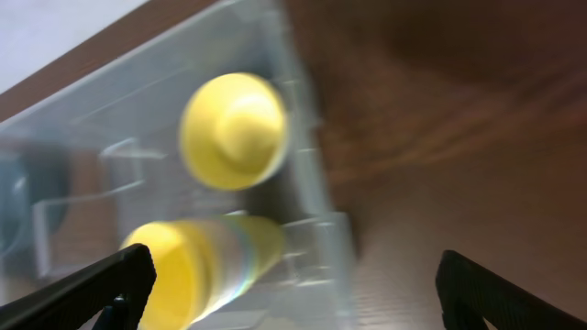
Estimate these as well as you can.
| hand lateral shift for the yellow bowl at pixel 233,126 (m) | left by 0.068 |
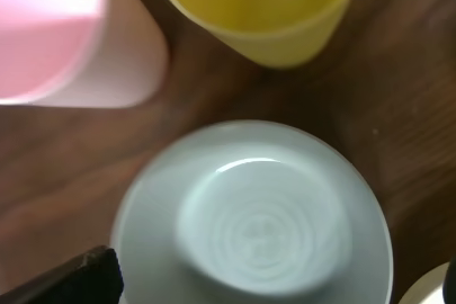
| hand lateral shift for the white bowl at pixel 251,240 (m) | left by 0.015 |
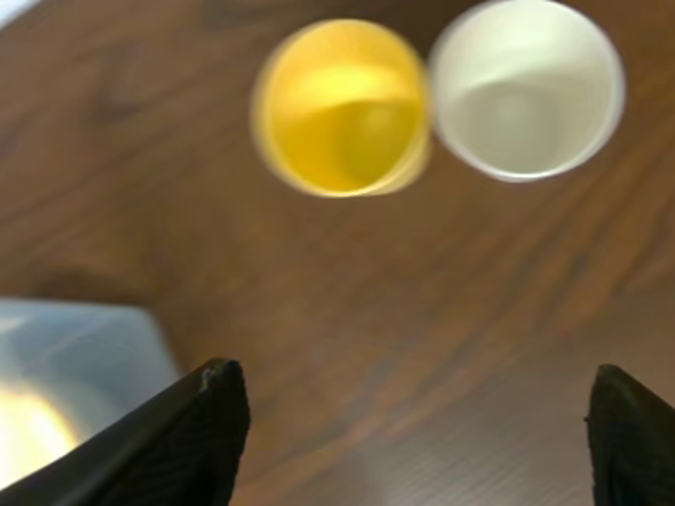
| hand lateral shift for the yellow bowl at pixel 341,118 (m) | left by 0.039 |
